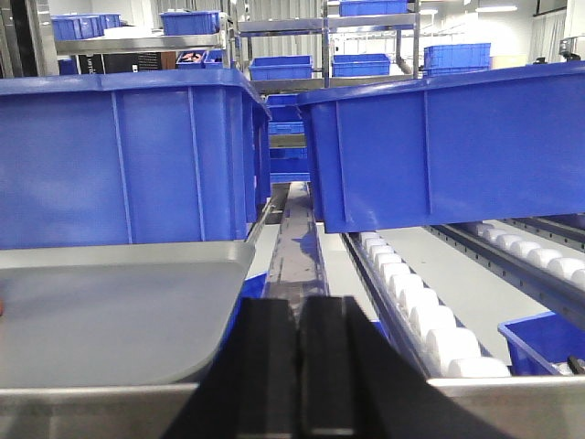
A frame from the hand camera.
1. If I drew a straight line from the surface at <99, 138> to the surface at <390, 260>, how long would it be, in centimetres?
29.0 cm.
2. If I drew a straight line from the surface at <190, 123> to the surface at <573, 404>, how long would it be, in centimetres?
33.5 cm.
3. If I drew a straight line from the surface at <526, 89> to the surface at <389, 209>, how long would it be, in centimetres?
19.9 cm.
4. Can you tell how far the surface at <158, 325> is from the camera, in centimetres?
28.9 cm.
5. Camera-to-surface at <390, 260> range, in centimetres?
43.7 cm.
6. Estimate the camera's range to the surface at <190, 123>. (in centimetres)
40.2 cm.
